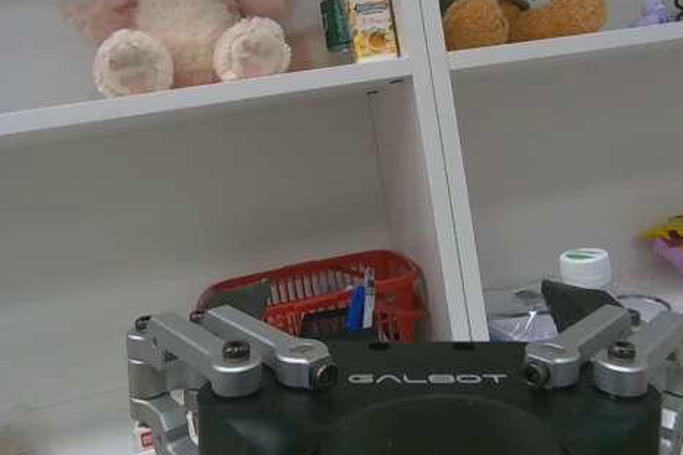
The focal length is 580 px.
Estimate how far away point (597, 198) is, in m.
0.86
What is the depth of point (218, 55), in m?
0.56
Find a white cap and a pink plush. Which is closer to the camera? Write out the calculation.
White cap: pixel (583, 266), depth ≈ 37.8 cm
Pink plush: pixel (191, 15), depth ≈ 60.5 cm
Comparison: 37.8 < 60.5
Answer: white cap
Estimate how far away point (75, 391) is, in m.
0.73
